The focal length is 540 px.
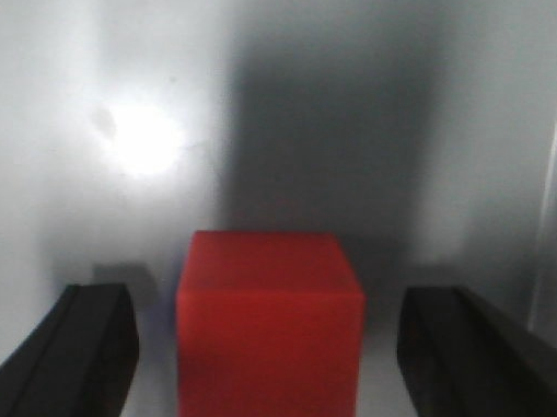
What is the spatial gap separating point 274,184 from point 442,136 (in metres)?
0.04

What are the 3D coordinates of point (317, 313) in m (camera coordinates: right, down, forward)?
(0.007, 0.020, 0.104)

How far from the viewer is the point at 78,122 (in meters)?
0.13

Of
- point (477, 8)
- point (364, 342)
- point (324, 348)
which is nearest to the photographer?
point (324, 348)

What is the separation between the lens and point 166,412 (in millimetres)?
155

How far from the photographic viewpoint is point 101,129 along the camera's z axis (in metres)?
0.13

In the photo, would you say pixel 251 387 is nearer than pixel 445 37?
Yes

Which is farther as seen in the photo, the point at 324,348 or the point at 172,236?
the point at 172,236

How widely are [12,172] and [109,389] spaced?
6.2 cm

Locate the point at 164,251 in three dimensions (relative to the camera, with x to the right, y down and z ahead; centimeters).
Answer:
(-3.0, 1.1, 14.1)

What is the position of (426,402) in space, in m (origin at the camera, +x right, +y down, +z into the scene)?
(0.031, 0.040, 0.117)

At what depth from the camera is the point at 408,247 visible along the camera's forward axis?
0.467 feet

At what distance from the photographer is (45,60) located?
12.6cm

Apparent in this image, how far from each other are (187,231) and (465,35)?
0.08 meters

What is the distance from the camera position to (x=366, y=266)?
0.14 m

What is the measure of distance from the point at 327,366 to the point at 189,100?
69mm

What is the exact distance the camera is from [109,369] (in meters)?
0.11

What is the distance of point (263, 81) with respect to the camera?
12.9 centimetres

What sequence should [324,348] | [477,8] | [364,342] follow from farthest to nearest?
[364,342], [477,8], [324,348]

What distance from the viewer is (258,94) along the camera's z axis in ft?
0.43

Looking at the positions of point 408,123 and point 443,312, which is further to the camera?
point 408,123

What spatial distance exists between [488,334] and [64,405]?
7.1cm
